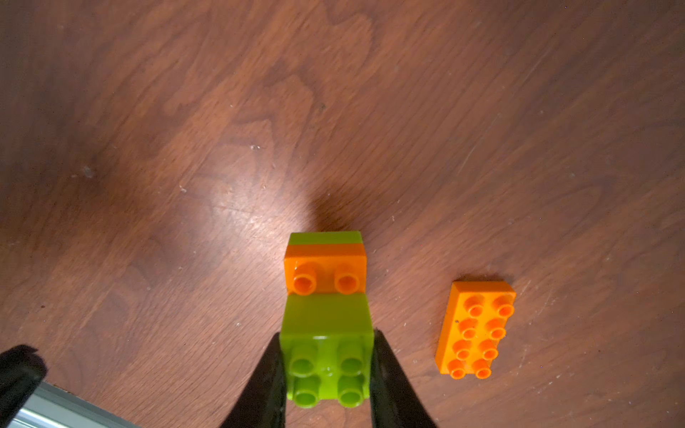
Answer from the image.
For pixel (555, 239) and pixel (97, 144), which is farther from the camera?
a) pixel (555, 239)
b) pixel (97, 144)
a
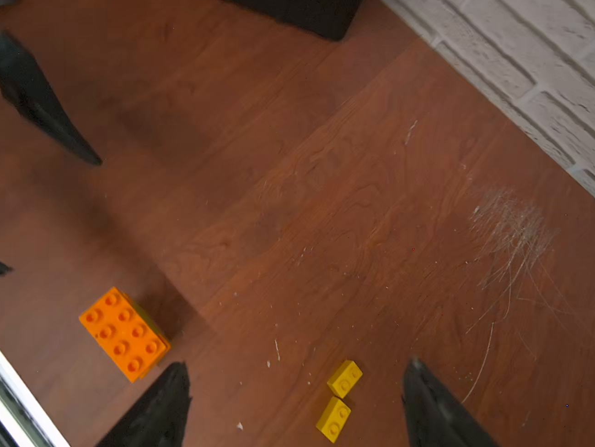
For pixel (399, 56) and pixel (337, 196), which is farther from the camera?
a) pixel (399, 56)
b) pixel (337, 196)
a
